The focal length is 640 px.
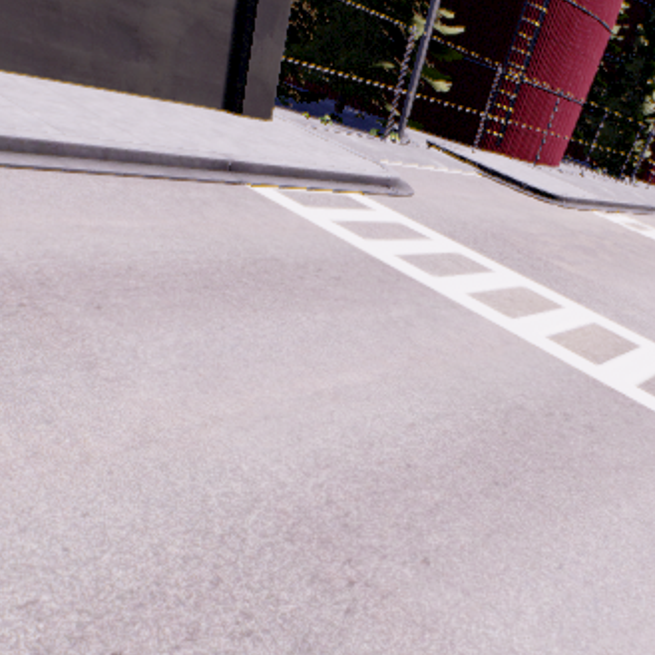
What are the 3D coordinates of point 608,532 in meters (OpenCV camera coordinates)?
(2.20, 1.60, 4.55)

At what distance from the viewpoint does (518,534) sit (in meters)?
4.28

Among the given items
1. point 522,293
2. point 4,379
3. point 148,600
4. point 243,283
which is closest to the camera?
point 148,600

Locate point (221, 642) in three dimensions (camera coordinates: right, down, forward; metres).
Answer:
(-0.52, 1.54, 3.00)

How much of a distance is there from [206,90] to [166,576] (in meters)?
13.9

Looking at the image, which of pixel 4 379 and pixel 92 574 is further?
pixel 4 379

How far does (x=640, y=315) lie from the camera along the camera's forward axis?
36.3 ft

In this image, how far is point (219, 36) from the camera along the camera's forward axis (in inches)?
604

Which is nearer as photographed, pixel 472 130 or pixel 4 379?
pixel 4 379

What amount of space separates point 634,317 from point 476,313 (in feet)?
13.0

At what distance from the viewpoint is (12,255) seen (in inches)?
261

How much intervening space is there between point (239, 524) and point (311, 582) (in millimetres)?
598

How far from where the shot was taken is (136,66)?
14.4 m

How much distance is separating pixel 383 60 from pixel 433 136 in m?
6.20

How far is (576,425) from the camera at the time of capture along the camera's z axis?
20.4 ft

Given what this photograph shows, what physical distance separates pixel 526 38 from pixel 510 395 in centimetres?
2425

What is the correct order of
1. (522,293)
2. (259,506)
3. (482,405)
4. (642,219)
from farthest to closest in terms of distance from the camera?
(642,219) > (522,293) > (482,405) > (259,506)

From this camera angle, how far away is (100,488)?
152 inches

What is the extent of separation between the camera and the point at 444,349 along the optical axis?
720 centimetres

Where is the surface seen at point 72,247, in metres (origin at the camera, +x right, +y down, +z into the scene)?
(-2.50, -0.70, 7.17)

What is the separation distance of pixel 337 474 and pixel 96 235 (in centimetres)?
447

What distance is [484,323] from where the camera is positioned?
839cm

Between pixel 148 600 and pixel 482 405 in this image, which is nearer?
pixel 148 600
